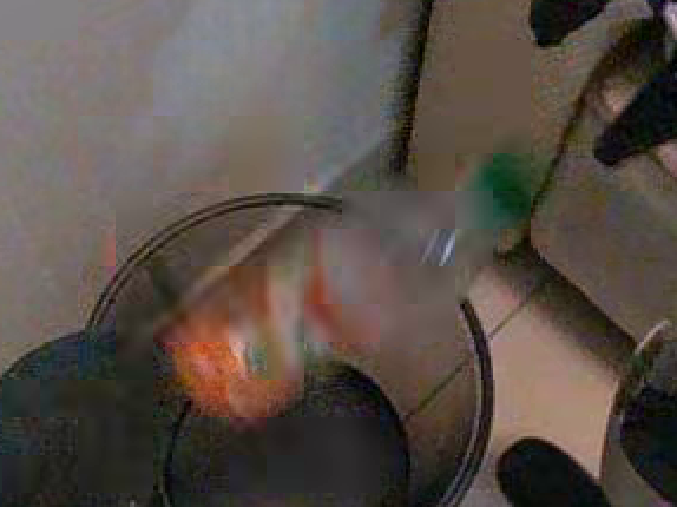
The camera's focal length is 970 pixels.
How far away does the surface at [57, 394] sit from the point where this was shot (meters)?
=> Around 0.081m.
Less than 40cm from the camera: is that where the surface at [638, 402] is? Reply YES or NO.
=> NO
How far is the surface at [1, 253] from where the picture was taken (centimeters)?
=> Depth: 54.3cm.
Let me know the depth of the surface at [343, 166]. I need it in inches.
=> 32.2in from the camera.
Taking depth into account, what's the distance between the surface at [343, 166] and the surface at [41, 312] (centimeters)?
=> Straight line: 30.2cm.
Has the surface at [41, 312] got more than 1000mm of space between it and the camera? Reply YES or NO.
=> NO
